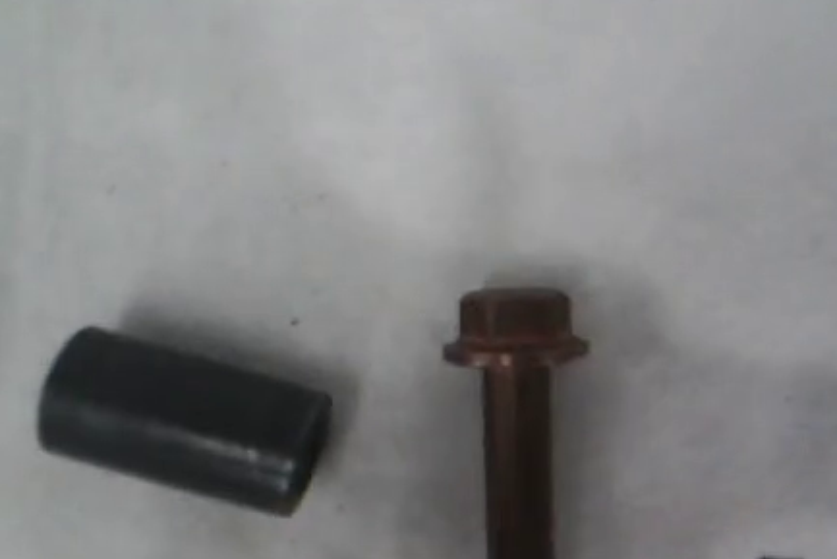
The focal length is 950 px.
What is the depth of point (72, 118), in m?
0.133
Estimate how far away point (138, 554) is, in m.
0.138
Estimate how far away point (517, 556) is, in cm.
13.2
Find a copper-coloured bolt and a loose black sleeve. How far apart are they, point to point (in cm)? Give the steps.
Copper-coloured bolt: pixel (515, 544), depth ≈ 13.2 cm
Loose black sleeve: pixel (184, 420), depth ≈ 12.6 cm
Offset in the image plane ≈ 4.7 cm
Depth offset = 13.2 - 12.6 = 0.6 cm
Distance = √(offset in the image plane² + depth offset²) = √(4.7² + 0.6²) = 4.7 cm
